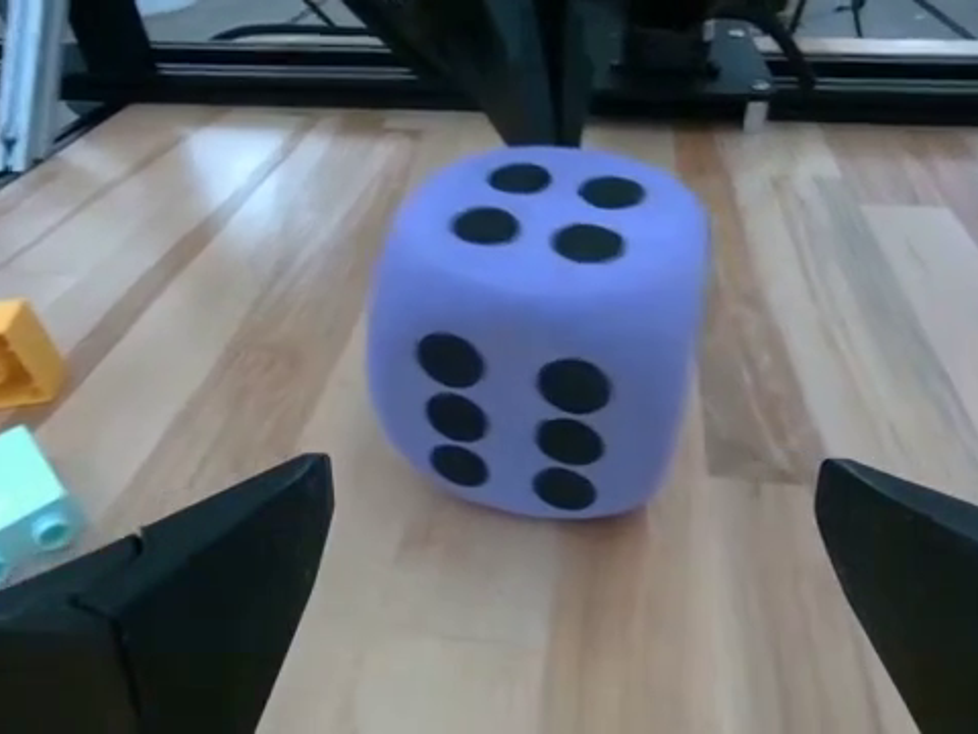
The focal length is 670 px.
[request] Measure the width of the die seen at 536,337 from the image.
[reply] 3.0 inches
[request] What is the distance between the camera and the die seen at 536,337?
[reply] 5.7 inches
